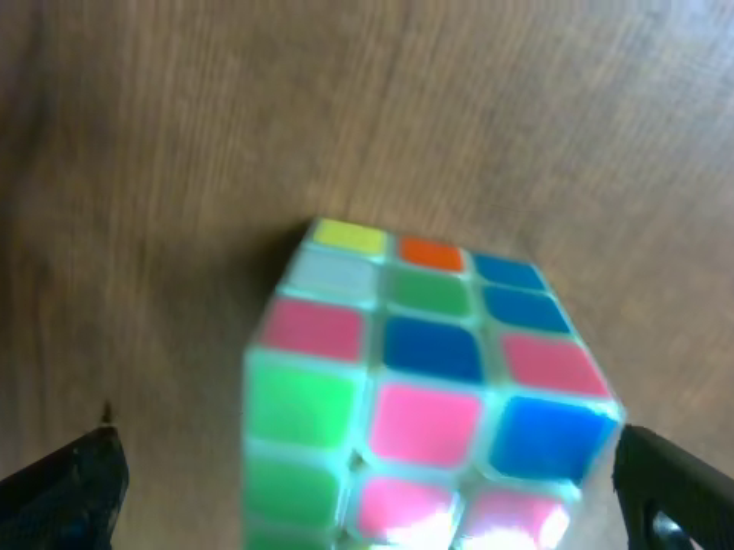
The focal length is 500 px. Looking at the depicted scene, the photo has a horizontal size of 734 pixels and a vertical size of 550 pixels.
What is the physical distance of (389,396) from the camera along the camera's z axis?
2.90 inches

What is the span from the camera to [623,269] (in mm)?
124

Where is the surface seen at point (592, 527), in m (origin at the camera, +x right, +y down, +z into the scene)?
(0.075, 0.084, 0.166)

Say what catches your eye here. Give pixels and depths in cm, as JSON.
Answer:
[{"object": "puzzle cube", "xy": [425, 367], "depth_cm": 7.5}]

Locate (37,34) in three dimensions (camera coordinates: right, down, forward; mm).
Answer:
(-73, -53, 107)

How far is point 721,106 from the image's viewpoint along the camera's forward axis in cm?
10.7

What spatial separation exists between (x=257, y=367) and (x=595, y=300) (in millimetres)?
93

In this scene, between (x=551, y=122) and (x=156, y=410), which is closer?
(x=551, y=122)

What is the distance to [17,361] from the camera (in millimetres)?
147

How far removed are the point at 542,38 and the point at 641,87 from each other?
0.079 feet

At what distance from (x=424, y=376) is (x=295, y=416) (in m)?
0.021

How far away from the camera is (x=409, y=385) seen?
73 mm

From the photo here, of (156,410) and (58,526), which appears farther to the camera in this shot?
(156,410)

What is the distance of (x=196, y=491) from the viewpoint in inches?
6.57

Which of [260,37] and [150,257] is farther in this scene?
[150,257]

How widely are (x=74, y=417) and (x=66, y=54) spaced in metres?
0.109

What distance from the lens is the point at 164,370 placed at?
14.5 cm

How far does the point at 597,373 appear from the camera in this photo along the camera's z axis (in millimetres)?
80
